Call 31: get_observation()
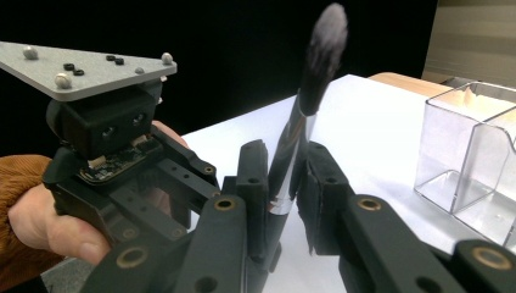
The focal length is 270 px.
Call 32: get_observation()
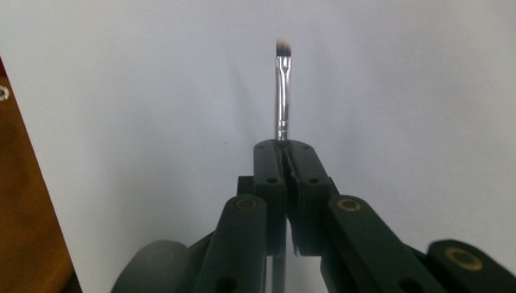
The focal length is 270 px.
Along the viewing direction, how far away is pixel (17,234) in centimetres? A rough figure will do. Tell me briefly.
Estimated at 16 cm.

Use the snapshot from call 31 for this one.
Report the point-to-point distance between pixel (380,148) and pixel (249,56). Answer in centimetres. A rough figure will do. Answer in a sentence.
My estimate is 54 cm.

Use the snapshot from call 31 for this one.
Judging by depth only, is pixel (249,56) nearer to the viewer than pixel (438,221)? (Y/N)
N

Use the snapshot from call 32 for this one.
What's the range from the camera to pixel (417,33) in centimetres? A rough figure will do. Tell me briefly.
Roughly 15 cm from the viewpoint.

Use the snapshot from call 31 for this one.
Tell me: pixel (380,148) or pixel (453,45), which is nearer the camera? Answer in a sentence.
The closer one is pixel (380,148).

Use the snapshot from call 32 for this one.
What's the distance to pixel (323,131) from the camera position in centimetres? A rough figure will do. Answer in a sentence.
Its depth is about 15 cm.

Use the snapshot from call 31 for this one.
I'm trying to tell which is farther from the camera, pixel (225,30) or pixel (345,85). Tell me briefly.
Probably pixel (225,30).

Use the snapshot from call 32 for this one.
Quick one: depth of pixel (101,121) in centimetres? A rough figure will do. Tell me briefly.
Estimated at 15 cm.

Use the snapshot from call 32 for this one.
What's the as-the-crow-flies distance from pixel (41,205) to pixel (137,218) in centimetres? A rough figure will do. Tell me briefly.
Roughly 6 cm.

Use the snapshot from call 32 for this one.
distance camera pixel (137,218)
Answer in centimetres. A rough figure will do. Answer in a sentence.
It's roughly 15 cm from the lens.

